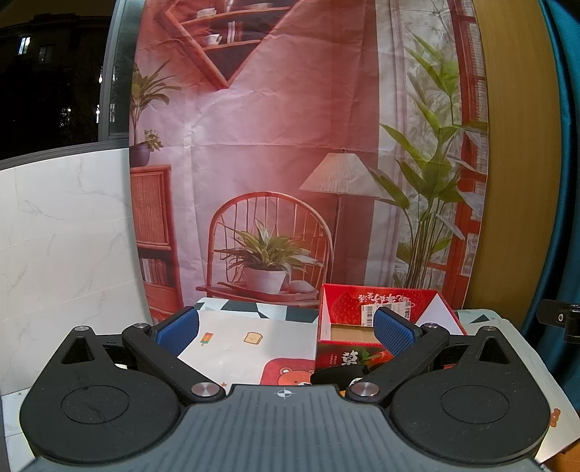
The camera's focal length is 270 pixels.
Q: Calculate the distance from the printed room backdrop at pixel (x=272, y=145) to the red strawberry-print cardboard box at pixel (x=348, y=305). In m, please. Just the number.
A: 0.481
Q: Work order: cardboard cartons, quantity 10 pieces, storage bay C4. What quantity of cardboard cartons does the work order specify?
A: The work order specifies 10 pieces.
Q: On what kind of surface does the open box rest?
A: The box rests on a pale surface decorated with small printed figures.
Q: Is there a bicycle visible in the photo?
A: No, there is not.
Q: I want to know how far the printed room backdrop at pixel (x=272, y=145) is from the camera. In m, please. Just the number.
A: 0.735
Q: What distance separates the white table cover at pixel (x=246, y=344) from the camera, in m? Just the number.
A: 0.581
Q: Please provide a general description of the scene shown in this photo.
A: A dark gripper with blue pads on its jaws is positioned in front of a light-coloured surface holding an open red box. Behind it hangs a reddish printed backdrop depicting a chair, a lamp, shelves and potted plants. A white marbled panel stands on the left, and a blue-green curtain hangs on the right.
